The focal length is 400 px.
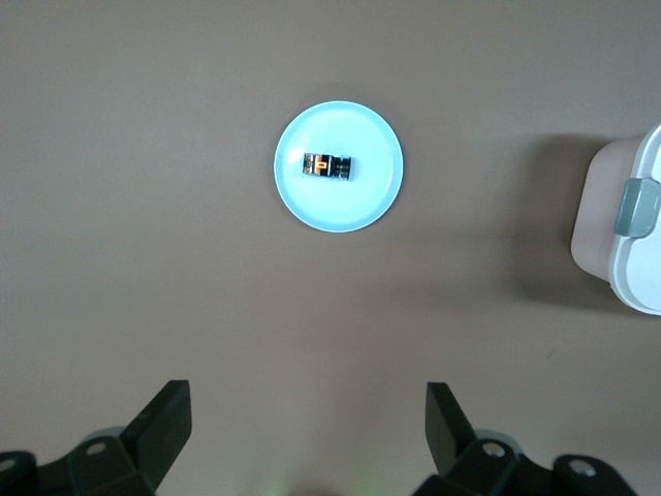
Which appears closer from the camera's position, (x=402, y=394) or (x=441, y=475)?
(x=441, y=475)

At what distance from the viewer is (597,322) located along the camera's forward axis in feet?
2.045

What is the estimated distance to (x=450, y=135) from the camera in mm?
580

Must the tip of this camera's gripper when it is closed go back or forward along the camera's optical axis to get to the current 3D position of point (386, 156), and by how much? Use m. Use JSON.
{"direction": "forward", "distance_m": 0.415}

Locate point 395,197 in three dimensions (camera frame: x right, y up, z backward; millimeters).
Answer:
(89, 79, -583)

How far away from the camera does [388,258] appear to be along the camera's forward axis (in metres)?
0.615

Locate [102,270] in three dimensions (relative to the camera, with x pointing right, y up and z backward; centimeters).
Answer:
(-36.5, -2.8, -62.9)

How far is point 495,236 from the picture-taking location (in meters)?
0.604

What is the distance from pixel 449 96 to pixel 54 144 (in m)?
0.590

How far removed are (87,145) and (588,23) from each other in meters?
0.740

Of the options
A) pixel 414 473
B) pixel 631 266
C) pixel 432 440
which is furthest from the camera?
pixel 414 473

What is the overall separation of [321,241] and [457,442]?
506 millimetres

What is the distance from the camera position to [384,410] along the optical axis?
2.162 ft

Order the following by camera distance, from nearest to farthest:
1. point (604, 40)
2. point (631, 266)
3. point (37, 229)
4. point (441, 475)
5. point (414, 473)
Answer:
point (441, 475) < point (631, 266) < point (604, 40) < point (37, 229) < point (414, 473)

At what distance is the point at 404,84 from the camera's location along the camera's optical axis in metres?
0.570

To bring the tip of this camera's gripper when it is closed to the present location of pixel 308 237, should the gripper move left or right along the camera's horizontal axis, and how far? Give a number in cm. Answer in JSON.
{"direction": "left", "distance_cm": 2.8}

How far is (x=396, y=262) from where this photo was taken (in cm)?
61.5

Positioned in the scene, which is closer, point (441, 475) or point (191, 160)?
point (441, 475)

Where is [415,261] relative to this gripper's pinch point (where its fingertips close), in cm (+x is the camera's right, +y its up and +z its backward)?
(13.6, 4.8, -45.0)

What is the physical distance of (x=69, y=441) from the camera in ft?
2.242

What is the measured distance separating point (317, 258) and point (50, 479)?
0.522m

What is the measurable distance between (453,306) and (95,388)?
605 mm

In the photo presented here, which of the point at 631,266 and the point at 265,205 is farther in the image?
the point at 265,205

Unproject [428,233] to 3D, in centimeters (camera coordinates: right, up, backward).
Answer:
(14.3, 2.9, -60.6)

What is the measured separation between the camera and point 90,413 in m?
0.673

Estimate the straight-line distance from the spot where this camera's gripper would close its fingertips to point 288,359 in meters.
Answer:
0.499

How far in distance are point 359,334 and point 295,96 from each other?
14.67 inches
